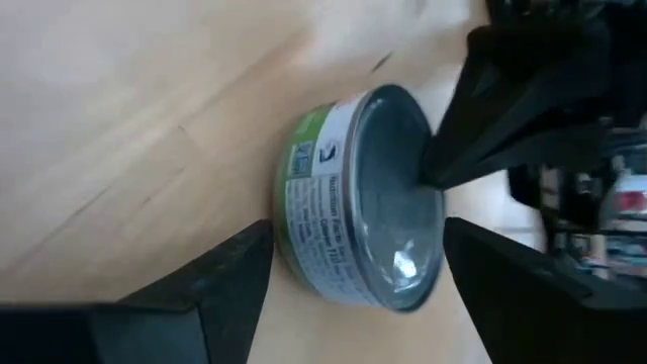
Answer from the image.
> How far is the surface at (440, 337) from me, looking through this camera (cm)? No need to be exact.
About 21 centimetres.
> How far is the surface at (422, 129) from me, looking through this camera (cm)? No need to be exact.
About 15 centimetres.
> How far is the surface at (353, 140) from me, looking through this camera (cm)? No need to be exact.
About 10 centimetres.
> How far is the surface at (401, 178) from me, looking through this camera (cm)? No need to be exact.
About 13 centimetres.
